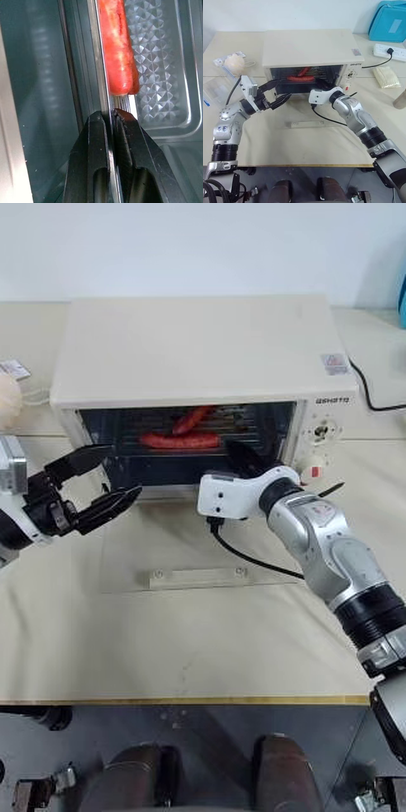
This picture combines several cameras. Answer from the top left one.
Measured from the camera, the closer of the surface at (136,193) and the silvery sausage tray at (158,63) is the surface at (136,193).
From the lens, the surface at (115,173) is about 3.3 in away.
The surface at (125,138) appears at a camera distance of 2.8 in.
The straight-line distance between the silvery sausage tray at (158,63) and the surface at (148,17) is 2.8 in.
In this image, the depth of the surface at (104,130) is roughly 2.8 in.
